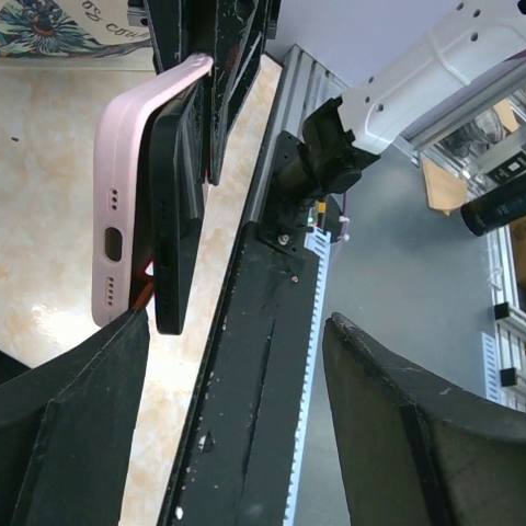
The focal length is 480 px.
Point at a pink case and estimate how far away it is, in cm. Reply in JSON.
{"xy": [128, 112], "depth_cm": 12.4}
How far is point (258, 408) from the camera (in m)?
0.50
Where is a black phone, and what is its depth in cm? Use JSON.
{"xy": [176, 159], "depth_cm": 12.7}
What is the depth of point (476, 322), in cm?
78.9
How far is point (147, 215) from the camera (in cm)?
13.3
